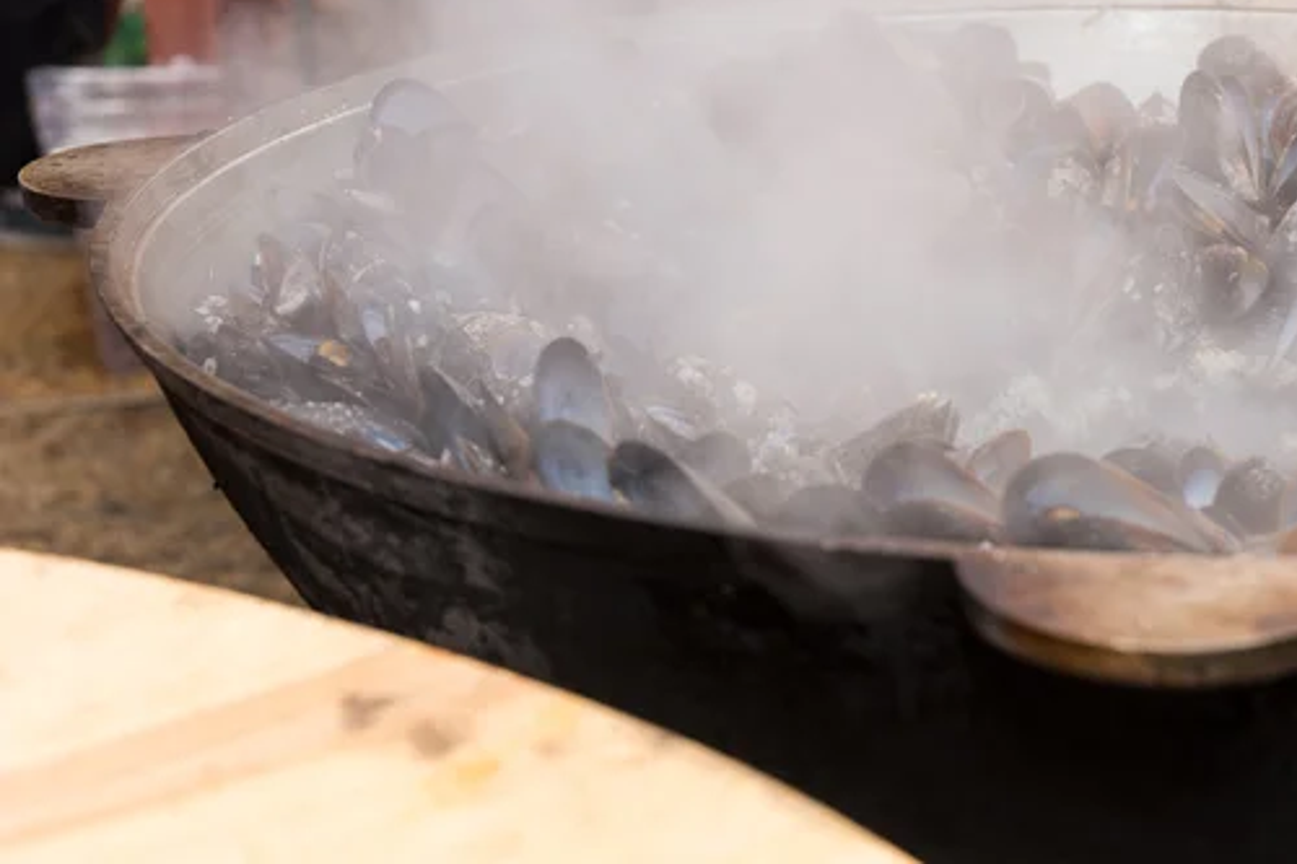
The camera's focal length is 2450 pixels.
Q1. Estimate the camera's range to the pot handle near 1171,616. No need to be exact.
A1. 63 centimetres

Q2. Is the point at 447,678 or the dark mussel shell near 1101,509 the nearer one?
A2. The point at 447,678

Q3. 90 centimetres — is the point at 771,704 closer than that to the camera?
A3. Yes

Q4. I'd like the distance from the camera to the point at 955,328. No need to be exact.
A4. 112 centimetres

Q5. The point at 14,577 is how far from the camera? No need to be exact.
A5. 60 centimetres

